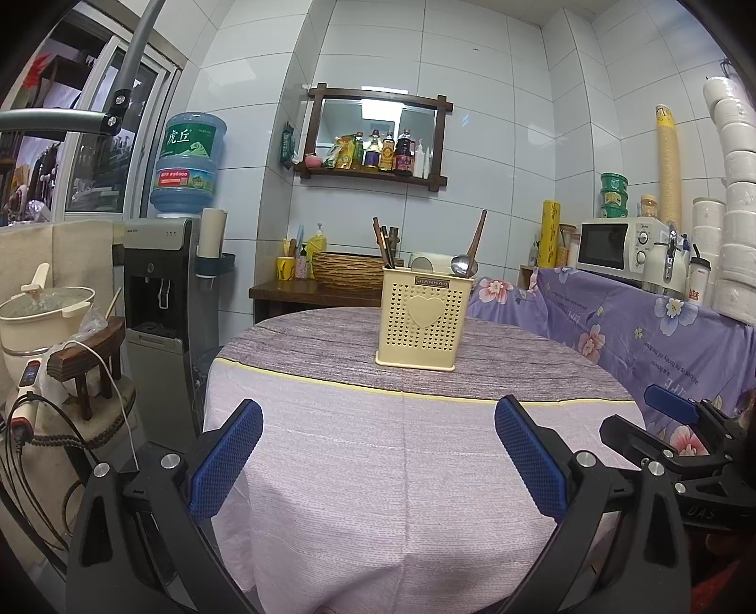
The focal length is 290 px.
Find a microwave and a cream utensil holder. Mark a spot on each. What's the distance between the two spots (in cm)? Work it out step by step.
Microwave: at (615, 246), depth: about 83.8 cm
Cream utensil holder: at (424, 308), depth: about 43.8 cm
Offset in the image plane: about 90.9 cm
Depth offset = 83.8 - 43.8 = 40.0 cm
Straight-line distance = sqrt(offset in the image plane^2 + depth offset^2) = sqrt(90.9^2 + 40.0^2) = 99.3 cm
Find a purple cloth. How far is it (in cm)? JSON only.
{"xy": [610, 333], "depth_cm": 73.2}
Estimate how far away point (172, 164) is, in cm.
70.9
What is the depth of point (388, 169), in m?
1.28
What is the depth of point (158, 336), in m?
0.81
